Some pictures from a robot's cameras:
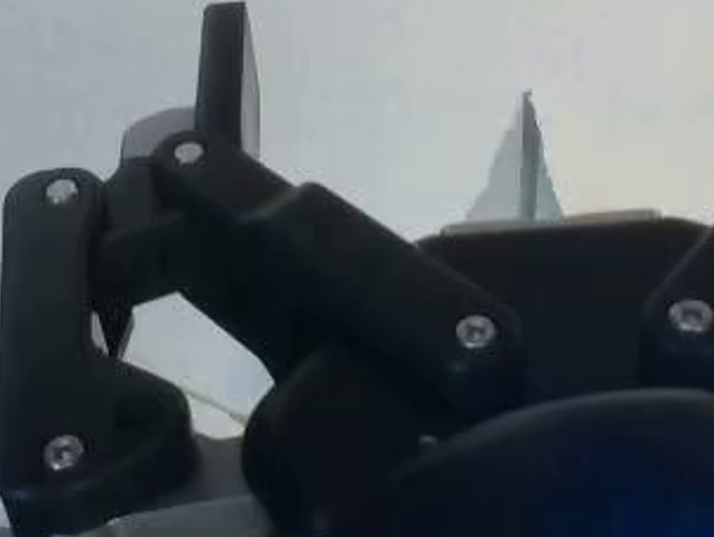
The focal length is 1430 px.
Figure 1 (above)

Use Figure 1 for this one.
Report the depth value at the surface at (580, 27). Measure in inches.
26.2
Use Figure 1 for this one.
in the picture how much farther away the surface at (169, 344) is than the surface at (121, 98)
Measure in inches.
5.7
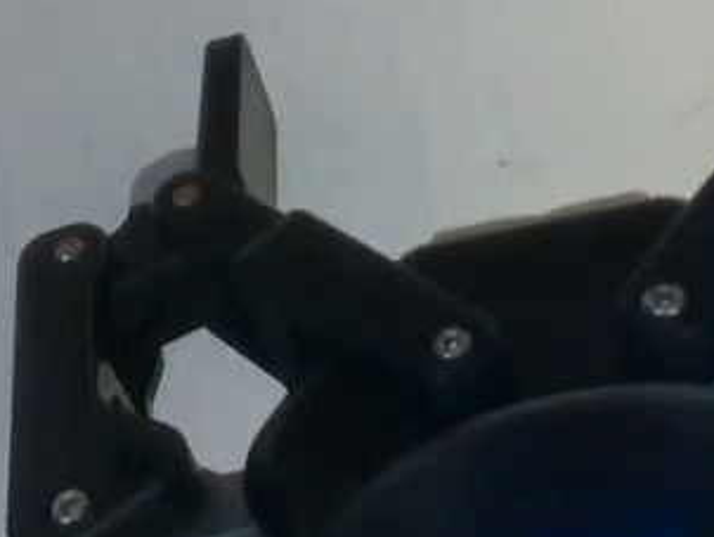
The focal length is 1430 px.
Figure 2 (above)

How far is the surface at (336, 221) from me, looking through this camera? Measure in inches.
22.4
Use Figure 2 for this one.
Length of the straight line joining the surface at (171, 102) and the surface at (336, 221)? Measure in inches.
3.4
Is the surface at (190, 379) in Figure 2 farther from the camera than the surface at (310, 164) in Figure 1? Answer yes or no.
no
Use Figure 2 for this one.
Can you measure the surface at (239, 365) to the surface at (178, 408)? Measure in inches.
1.5
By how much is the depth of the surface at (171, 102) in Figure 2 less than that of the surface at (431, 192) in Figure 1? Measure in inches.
8.8
